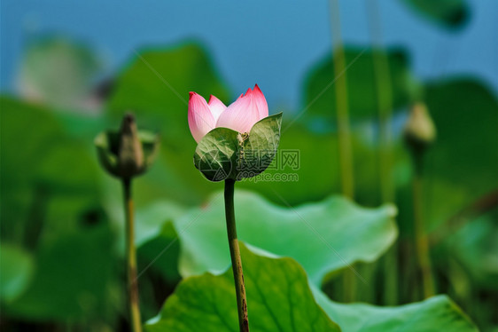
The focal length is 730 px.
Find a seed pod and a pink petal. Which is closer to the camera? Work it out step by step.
Seed pod: at (127, 149), depth ~ 117.1 cm
Pink petal: at (199, 116), depth ~ 88.8 cm
Comparison: 88.8 < 117.1
Answer: pink petal
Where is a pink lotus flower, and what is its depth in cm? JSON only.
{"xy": [226, 114], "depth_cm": 88.0}
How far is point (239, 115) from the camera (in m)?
0.876
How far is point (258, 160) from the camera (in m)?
0.867
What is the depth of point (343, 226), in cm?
151.5
